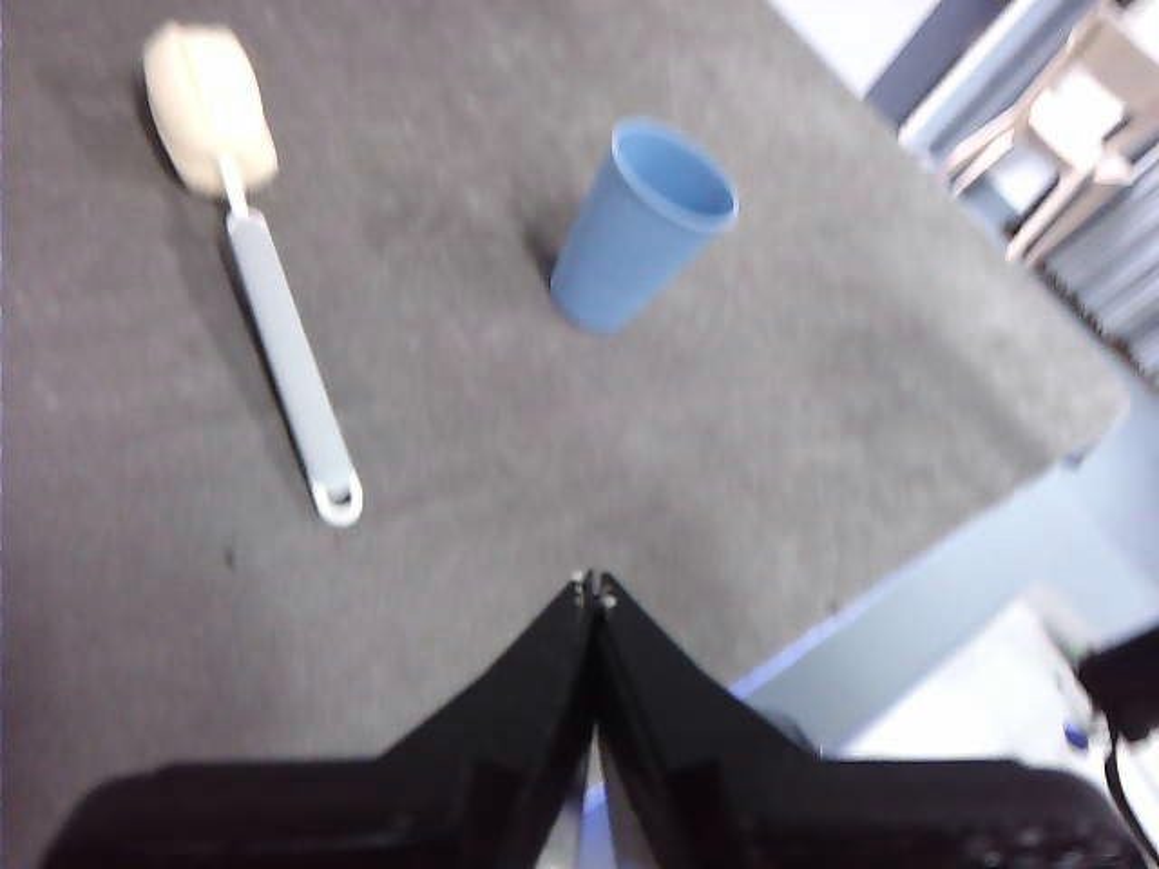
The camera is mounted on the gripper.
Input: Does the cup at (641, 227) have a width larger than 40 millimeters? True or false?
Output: True
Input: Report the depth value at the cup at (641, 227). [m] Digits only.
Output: 0.445
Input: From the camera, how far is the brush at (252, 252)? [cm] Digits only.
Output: 39.4
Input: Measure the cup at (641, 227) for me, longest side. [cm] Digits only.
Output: 12.7
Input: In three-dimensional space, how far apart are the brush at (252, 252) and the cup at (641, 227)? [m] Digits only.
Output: 0.197
